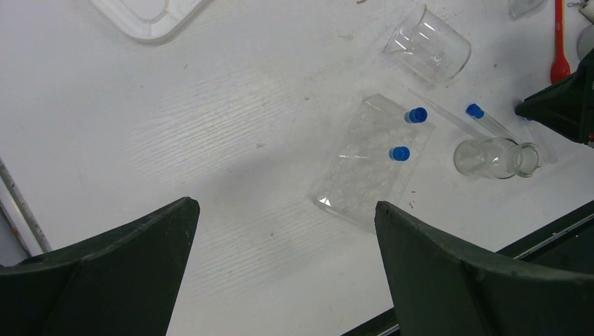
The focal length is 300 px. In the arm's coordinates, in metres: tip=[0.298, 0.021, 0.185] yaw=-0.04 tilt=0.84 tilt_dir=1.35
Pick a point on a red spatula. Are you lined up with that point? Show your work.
Red spatula: at (560, 69)
Where the gripper would land, going straight down: (260, 177)
Offset right in the image: about 0.374 m
Offset up in the image: about 0.131 m
Image right, in the arm's axes = (cos(yaw), sin(yaw)) = (cos(-0.04), sin(-0.04)) = (0.999, -0.040)
Image up, in the arm's axes = (-sin(yaw), cos(yaw)) = (0.040, 0.999)
Move = offset right * image right + offset up * image up = 0.374 * (0.999, -0.040) + 0.131 * (0.040, 0.999) = (0.379, 0.116) m
New position = tip + move = (0.298, 0.021) + (0.379, 0.116) = (0.677, 0.137) m
Length of the move = sqrt(0.379^2 + 0.116^2) = 0.396 m
Lined up (within 0.02 m)? 0.396 >= 0.02, so no
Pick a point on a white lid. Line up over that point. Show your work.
White lid: at (147, 19)
Where the gripper would land, going straight down: (260, 177)
Offset right in the image: about -0.108 m
Offset up in the image: about 0.154 m
Image right, in the arm's axes = (cos(yaw), sin(yaw)) = (cos(-0.04), sin(-0.04)) = (0.999, -0.040)
Image up, in the arm's axes = (-sin(yaw), cos(yaw)) = (0.040, 0.999)
Move = offset right * image right + offset up * image up = -0.108 * (0.999, -0.040) + 0.154 * (0.040, 0.999) = (-0.102, 0.158) m
New position = tip + move = (0.298, 0.021) + (-0.102, 0.158) = (0.196, 0.179) m
Length of the move = sqrt((-0.102)^2 + 0.158^2) = 0.188 m
Lined up before moving (within 0.02 m)? 0.188 >= 0.02, so no
